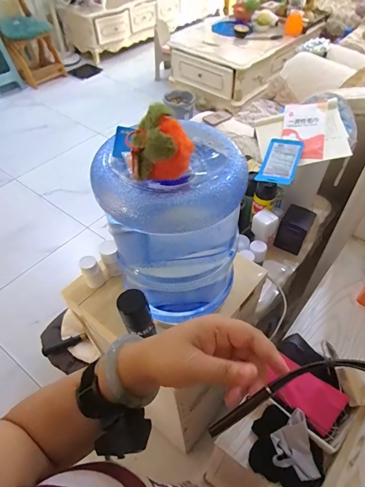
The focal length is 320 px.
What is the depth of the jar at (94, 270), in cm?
61.1
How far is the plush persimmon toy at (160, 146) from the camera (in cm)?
36.5
